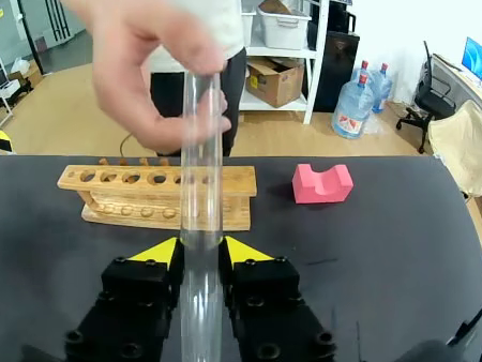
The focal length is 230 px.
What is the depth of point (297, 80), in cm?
145.1
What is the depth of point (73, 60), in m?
3.083
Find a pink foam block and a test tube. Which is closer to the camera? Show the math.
Pink foam block: at (331, 185), depth ≈ 28.6 cm
Test tube: at (202, 97), depth ≈ 12.0 cm
Compare the depths: 12.0 < 28.6
Closer to the camera: test tube
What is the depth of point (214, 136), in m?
0.117
